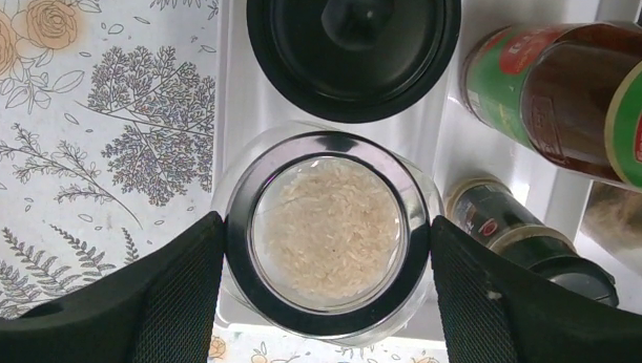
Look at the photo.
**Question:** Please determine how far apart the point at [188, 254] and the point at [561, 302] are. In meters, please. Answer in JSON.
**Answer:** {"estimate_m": 0.080}

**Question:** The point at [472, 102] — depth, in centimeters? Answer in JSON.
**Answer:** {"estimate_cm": 22.0}

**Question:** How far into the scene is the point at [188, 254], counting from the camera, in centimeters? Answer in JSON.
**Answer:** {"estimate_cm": 10.8}

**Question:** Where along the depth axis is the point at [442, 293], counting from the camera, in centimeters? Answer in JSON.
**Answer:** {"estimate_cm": 13.0}

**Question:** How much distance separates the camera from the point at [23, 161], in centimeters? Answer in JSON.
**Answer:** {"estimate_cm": 26.2}

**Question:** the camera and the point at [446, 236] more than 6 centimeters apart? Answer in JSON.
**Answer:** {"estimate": true}

